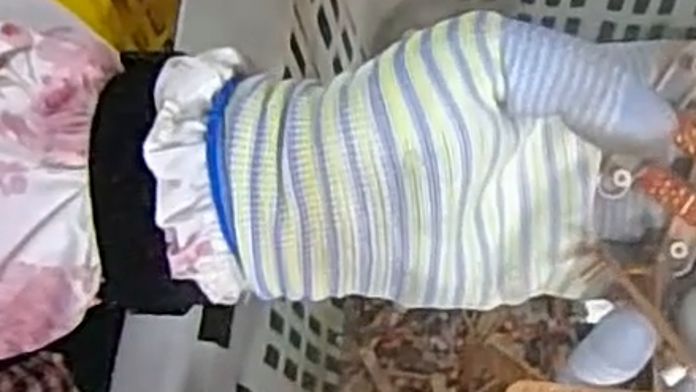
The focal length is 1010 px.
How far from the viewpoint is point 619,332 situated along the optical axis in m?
0.308

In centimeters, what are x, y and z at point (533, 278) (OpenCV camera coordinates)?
(6.0, 2.7, 32.6)

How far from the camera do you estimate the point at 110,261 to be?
32.6cm

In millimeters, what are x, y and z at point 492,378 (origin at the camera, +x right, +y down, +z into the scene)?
(107, 135, 744)

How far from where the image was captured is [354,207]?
0.297 m

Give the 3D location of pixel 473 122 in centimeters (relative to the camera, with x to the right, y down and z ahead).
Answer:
(3.5, -2.1, 28.5)

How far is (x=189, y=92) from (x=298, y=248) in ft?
0.185

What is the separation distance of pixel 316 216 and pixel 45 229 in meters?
0.080

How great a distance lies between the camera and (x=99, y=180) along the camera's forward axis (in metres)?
0.313

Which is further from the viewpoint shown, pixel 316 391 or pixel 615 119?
pixel 316 391

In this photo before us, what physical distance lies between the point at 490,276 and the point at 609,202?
0.045 m

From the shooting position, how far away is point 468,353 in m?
0.749

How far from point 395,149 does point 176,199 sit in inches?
2.61

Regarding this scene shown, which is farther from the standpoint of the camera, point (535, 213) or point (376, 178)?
point (535, 213)

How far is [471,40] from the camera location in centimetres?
28.3

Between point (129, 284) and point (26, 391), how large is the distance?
20.0 centimetres

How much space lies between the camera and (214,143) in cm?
30.4

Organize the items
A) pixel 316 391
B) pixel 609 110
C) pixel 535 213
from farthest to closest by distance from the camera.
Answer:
1. pixel 316 391
2. pixel 535 213
3. pixel 609 110

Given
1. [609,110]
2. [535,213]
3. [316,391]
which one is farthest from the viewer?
[316,391]

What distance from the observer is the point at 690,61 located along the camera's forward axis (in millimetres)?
309

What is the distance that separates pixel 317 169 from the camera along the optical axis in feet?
0.970

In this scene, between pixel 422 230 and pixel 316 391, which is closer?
pixel 422 230

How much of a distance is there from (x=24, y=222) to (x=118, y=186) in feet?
0.095
